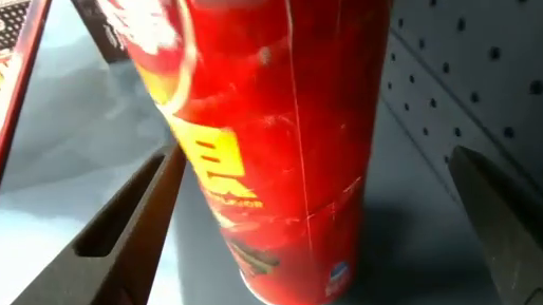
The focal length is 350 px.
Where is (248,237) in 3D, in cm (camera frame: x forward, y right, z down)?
(11.5, -0.7, 2.8)

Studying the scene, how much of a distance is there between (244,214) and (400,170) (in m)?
0.17

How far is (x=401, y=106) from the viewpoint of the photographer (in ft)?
0.79

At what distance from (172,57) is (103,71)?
1.120 feet

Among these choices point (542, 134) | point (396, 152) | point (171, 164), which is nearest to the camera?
point (171, 164)

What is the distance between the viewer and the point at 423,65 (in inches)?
8.20

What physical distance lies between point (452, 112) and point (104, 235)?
18.2 cm

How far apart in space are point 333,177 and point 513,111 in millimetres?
109

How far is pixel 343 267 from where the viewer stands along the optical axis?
14.7 centimetres

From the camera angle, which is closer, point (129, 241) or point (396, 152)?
point (129, 241)

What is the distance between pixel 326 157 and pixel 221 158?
0.088ft

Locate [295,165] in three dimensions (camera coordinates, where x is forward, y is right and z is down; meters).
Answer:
(0.086, 0.006, 0.003)

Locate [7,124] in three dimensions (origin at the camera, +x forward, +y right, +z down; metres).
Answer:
(0.321, -0.232, -0.025)

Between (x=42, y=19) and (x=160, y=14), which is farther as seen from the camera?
(x=42, y=19)

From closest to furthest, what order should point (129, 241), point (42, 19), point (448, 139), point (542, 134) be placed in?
point (129, 241) < point (542, 134) < point (448, 139) < point (42, 19)

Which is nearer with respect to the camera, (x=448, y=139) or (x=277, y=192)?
(x=277, y=192)

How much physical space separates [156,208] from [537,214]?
100mm

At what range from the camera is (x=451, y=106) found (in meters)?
0.19

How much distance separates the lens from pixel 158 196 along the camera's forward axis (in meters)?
0.10

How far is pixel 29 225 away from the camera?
0.25 metres

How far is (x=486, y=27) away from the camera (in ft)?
0.50

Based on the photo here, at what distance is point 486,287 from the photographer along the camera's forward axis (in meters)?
0.18

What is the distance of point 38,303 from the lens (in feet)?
0.22
